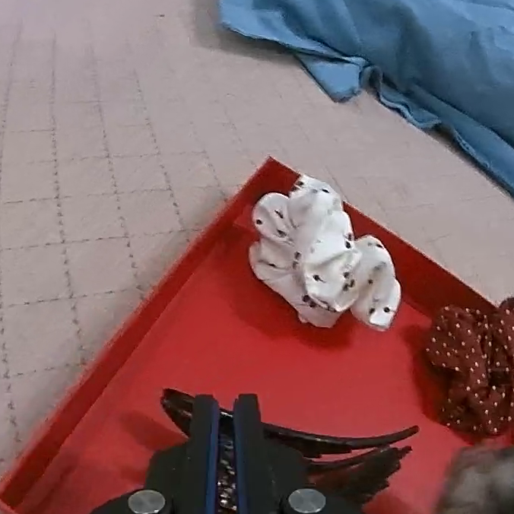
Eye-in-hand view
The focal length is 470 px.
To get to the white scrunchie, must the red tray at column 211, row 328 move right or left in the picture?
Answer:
right
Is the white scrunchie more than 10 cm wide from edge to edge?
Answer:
no
